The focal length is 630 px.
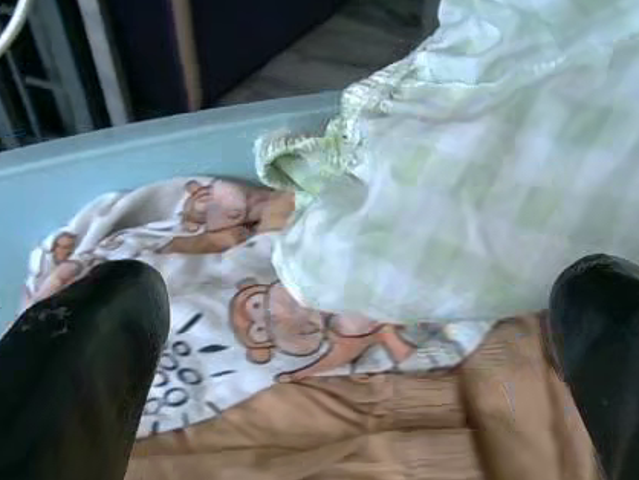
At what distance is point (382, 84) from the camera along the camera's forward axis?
0.813 feet

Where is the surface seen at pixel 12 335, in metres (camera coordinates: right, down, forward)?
(-0.035, 0.011, 0.072)

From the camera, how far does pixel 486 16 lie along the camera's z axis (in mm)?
228

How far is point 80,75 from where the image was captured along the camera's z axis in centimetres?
109.0

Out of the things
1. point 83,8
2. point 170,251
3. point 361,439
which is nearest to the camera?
point 361,439

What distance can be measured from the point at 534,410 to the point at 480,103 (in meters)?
0.136

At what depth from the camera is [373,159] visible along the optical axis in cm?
24.2

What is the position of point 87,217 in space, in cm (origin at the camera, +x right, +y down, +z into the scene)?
(-13.7, -1.3, 37.2)

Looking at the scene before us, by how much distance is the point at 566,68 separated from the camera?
0.688 ft

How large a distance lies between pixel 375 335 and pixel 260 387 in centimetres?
6.0

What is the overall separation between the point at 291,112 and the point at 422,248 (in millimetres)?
177

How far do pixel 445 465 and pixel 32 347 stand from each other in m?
0.220

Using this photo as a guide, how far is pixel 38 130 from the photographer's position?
121.2 cm

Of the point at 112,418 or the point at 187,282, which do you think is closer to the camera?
the point at 112,418

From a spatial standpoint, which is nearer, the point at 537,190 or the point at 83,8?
the point at 537,190

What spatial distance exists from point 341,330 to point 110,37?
3.405 ft

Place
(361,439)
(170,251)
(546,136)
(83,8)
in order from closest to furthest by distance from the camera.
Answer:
(546,136)
(361,439)
(170,251)
(83,8)

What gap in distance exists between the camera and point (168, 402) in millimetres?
279

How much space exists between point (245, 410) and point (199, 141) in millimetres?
172

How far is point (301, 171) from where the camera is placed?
28.1 cm

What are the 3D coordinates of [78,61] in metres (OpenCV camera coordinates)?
(-0.415, -0.307, 1.087)

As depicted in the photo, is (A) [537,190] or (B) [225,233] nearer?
(A) [537,190]

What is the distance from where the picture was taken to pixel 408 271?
0.807 ft
